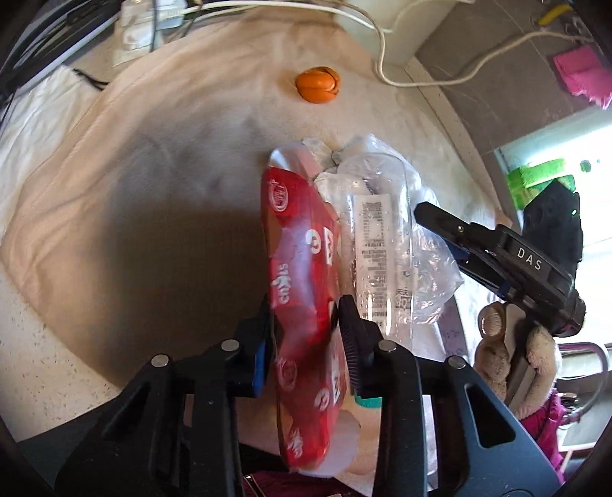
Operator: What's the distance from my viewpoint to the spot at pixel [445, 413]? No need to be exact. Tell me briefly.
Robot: 50mm.
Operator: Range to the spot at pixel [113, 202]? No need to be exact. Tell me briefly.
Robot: It's roughly 117mm from the lens.
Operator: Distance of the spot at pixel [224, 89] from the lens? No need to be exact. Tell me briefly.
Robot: Around 172mm.
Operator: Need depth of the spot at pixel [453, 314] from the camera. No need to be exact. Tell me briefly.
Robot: That's 215mm.
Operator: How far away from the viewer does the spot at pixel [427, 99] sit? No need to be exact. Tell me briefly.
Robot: 406mm or so.
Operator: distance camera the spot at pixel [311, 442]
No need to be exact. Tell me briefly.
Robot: I'd say 80mm.
